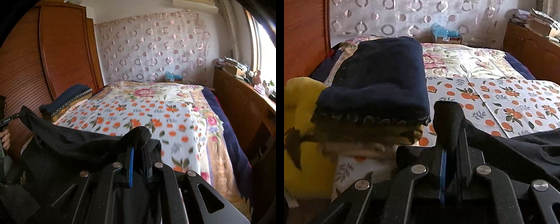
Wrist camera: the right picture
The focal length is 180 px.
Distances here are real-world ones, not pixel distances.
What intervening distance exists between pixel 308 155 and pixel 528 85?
61.6 cm

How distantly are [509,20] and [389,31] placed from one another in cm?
151.1

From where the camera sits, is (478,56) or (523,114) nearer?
(523,114)

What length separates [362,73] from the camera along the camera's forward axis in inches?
12.04

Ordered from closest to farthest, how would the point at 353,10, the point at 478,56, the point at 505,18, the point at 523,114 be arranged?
the point at 523,114
the point at 478,56
the point at 353,10
the point at 505,18

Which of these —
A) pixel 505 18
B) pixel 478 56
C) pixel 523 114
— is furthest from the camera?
pixel 505 18

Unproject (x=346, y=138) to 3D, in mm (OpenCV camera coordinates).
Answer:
(-112, 40, 253)

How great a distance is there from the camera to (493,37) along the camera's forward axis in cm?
208.0

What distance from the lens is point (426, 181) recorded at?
0.074 m

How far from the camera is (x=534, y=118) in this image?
37.0cm

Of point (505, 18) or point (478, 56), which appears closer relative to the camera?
point (478, 56)

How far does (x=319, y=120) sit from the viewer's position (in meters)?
0.238

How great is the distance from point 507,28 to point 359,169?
7.905 ft

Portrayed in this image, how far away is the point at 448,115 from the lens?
0.435 feet

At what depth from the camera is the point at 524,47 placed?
177.6 centimetres

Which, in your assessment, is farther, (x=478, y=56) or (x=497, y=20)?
(x=497, y=20)

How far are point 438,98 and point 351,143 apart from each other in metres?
0.218

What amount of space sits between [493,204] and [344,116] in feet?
0.720

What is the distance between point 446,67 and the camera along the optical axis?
43.71 inches

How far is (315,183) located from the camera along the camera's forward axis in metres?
0.284

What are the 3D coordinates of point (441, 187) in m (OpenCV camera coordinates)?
(0.007, 0.031, 0.070)

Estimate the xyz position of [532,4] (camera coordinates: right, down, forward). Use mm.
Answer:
(1453, -1429, 1823)

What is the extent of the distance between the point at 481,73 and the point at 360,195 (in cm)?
114.4
